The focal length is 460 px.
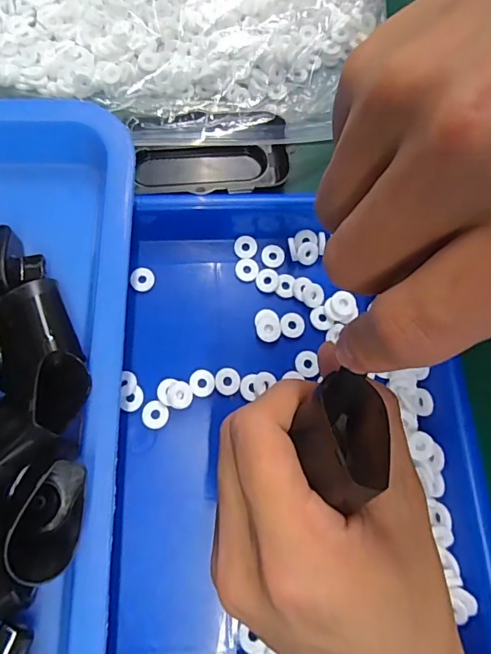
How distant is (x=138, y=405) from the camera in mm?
254

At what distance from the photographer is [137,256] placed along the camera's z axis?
26.4 centimetres

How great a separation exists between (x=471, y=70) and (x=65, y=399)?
0.625ft

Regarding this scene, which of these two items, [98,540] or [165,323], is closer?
[98,540]

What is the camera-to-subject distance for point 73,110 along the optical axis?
0.700ft

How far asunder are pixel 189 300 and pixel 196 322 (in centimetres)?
1.3

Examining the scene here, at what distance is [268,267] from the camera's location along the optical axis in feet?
0.89

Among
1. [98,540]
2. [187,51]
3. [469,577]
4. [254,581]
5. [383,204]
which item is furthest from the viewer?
[187,51]

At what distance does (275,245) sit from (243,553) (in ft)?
0.53

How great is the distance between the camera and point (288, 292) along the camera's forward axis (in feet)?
0.89

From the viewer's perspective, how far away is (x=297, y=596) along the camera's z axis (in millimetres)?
147

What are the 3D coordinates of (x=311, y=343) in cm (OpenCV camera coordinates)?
(3.5, 0.5, 26.7)

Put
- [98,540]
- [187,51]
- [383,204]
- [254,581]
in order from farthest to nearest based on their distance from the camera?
[187,51] > [98,540] > [254,581] > [383,204]

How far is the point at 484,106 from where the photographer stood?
83mm

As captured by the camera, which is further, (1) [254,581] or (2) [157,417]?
(2) [157,417]

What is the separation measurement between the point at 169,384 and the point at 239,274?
0.07 meters

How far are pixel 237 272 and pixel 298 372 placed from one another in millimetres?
64

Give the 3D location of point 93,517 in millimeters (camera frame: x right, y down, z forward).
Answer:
(-59, 69, 194)

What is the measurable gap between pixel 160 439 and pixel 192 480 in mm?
25

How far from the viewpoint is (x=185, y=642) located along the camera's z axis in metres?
0.25

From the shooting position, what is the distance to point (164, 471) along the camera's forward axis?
25.4 centimetres

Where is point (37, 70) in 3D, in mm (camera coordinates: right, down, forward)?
(-138, -169, 269)

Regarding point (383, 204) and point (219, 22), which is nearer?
point (383, 204)
